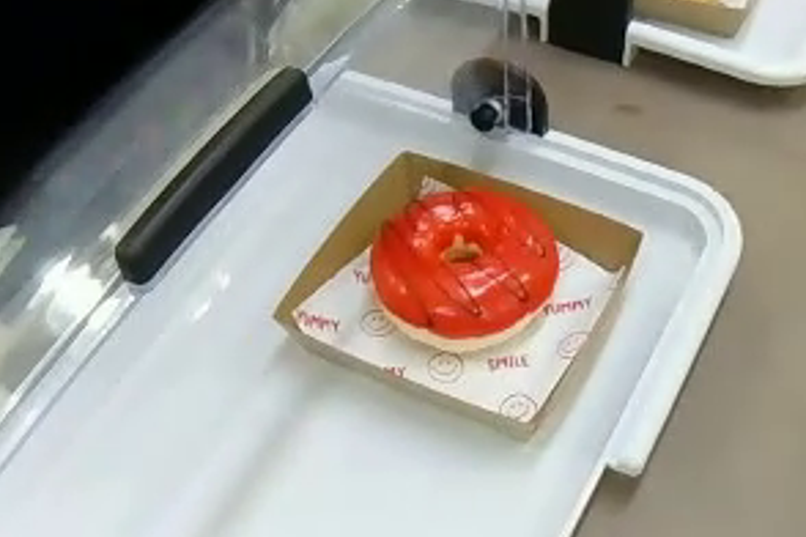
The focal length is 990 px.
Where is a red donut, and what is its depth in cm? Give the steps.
Location: (464, 269)
Opposite edges: (371, 268), (557, 268)
Apparent size = 557 - 371 = 186 px
Actual size ≈ 9.2 cm
Distance from the camera = focal length × actual size / apparent size = 990 × 9.2 / 186 = 49.0 cm
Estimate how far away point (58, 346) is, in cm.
27.4
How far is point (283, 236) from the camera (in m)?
0.536
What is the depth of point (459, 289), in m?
0.471
